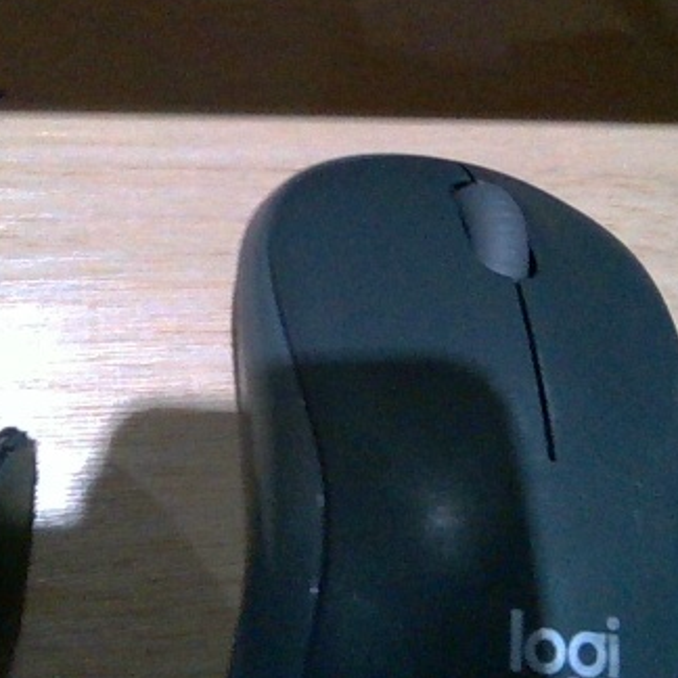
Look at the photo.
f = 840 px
Operator: Operator check: the mouse @ (476, 480) left or right of TCP?
Robot: For alignment with the mouse @ (476, 480), the direction of travel is right.
